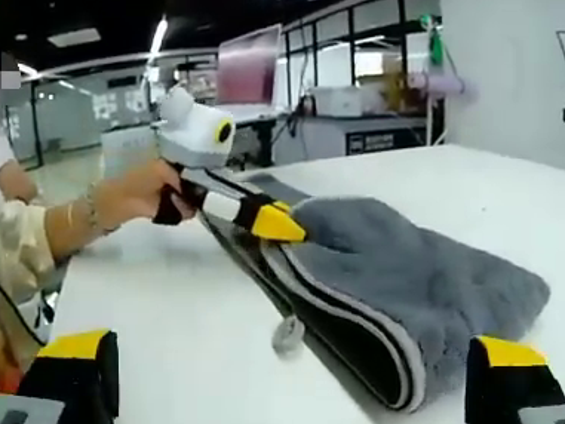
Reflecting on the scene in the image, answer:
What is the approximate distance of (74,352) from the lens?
8.0 cm

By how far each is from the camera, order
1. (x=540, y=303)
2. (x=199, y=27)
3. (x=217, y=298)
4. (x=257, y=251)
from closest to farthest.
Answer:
(x=540, y=303)
(x=217, y=298)
(x=257, y=251)
(x=199, y=27)

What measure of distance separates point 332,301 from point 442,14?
3.09 meters

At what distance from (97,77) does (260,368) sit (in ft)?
21.59

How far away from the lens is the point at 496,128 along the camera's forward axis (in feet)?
7.15

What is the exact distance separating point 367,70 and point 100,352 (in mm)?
4756

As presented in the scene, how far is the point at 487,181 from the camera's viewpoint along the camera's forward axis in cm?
59.4

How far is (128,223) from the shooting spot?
1.523ft

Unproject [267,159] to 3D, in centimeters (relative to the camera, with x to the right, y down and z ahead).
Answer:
(-4.9, -17.3, 102.8)

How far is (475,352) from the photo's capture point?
3.41 inches

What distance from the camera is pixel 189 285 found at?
0.991 ft

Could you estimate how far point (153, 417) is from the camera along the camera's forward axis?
0.15m

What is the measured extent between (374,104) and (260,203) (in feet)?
8.54

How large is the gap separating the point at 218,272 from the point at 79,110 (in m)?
6.43

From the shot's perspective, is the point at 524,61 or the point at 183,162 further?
the point at 524,61

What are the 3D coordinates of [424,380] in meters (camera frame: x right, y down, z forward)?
(0.076, 0.092, 0.140)

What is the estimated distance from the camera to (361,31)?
401.8cm

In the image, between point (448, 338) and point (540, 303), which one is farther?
point (540, 303)

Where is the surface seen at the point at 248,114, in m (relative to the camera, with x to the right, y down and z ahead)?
(-0.088, -0.249, 0.779)

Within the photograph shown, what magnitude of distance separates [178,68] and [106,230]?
6.24m

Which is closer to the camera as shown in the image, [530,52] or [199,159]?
[199,159]

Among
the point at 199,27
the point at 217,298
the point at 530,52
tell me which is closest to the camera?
the point at 217,298

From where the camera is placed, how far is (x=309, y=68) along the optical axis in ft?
17.49
